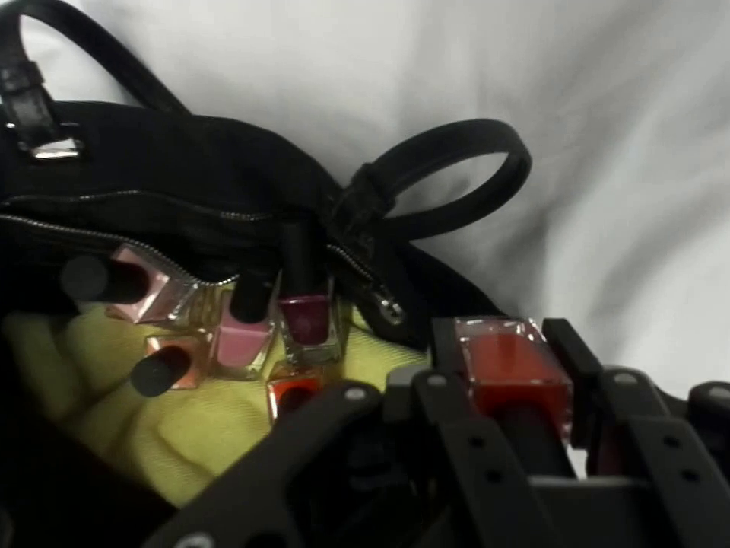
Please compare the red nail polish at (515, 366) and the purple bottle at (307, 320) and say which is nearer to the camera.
The red nail polish.

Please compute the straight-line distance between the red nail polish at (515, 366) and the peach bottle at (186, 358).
Approx. 7.7 inches.

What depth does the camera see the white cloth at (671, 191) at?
Approx. 10.6 inches.

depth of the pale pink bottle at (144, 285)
Approx. 9.6 inches.

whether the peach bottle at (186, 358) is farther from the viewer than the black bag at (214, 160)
Yes.

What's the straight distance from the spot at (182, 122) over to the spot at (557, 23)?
Approx. 6.7 inches.

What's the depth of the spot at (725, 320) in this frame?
Approx. 11.3 inches.

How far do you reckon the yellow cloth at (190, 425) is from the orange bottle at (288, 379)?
Approx. 2.8 inches.

